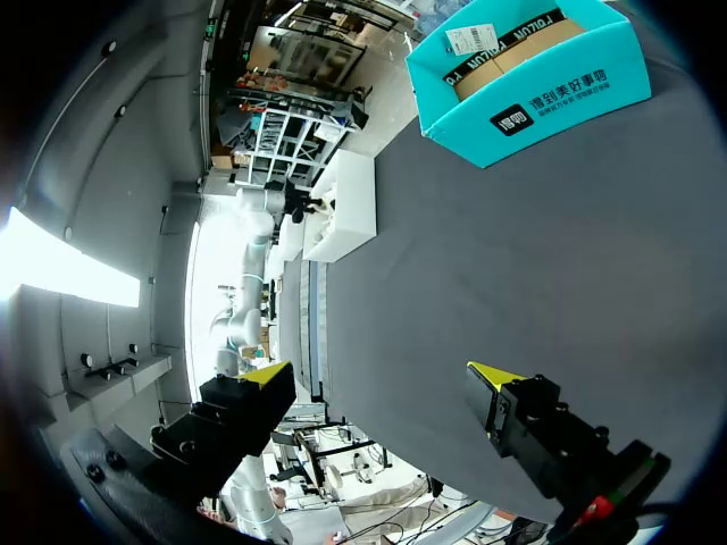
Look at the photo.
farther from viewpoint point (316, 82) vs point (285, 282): point (316, 82)
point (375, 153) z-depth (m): 2.50
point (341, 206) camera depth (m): 0.68
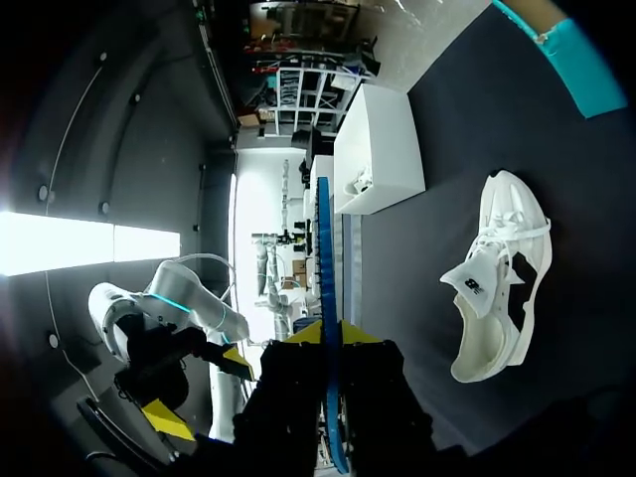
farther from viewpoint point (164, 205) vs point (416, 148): point (164, 205)
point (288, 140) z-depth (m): 4.53
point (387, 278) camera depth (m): 0.67
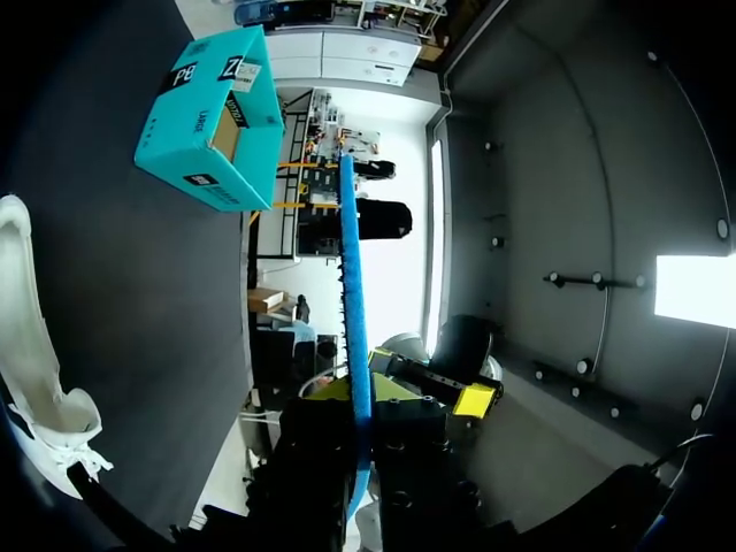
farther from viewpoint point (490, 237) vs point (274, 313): point (490, 237)
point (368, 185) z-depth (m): 3.18
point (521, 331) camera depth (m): 2.44
